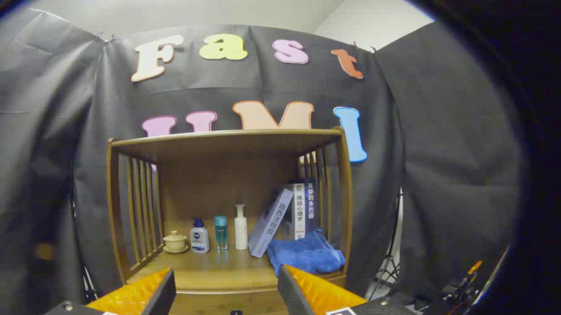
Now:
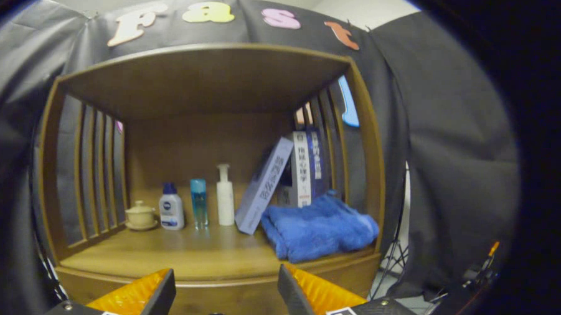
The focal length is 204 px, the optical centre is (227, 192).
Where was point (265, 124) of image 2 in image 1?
[274, 168]
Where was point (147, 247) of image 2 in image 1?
[182, 266]
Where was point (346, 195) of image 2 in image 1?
[328, 232]
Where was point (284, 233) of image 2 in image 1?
[280, 261]
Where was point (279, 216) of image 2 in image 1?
[279, 248]
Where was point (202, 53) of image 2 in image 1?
[227, 135]
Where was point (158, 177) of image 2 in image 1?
[187, 211]
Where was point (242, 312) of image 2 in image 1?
[253, 309]
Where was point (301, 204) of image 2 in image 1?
[297, 237]
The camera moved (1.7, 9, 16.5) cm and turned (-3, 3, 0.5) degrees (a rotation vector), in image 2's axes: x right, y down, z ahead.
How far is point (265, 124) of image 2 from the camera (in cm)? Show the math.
Same point in image 1: (274, 168)
Lens distortion: too large to triangulate
Depth ≈ 57.9 cm
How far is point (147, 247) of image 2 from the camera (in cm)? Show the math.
Same point in image 1: (182, 266)
Lens distortion: too large to triangulate
Depth ≈ 36.6 cm
